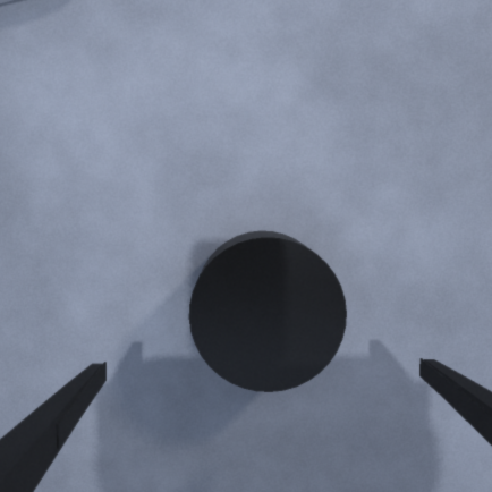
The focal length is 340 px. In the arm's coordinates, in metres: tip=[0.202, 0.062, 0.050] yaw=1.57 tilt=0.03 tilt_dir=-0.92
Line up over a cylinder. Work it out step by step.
Cylinder: at (266, 312)
Where the gripper would land: (258, 336)
Offset right in the picture ≈ 0.003 m
Offset up in the picture ≈ 0.009 m
Picture right, in the arm's axes = (cos(yaw), sin(yaw)) = (cos(1.57), sin(1.57)) = (0.001, 1.000)
Picture up, in the arm's axes = (-sin(yaw), cos(yaw)) = (-1.000, 0.001)
Move = offset right * picture right + offset up * picture up = 0.003 * (0.001, 1.000) + 0.009 * (-1.000, 0.001) = (-0.009, 0.003) m
Target = tip + move = (0.202, 0.062) + (-0.009, 0.003) = (0.193, 0.065) m
Distance to move = sqrt((-0.009)^2 + 0.003^2) = 0.009 m
Lined up to begin with (within 0.02 m)? 0.009 < 0.02, so yes
